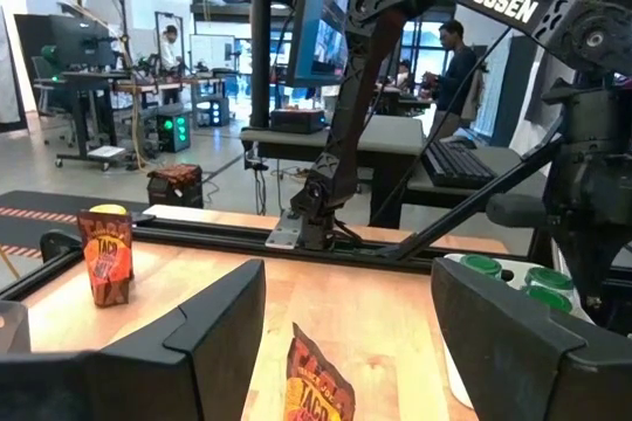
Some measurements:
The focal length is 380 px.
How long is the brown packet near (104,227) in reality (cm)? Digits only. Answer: 12.2
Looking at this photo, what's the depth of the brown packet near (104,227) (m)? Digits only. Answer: 0.487
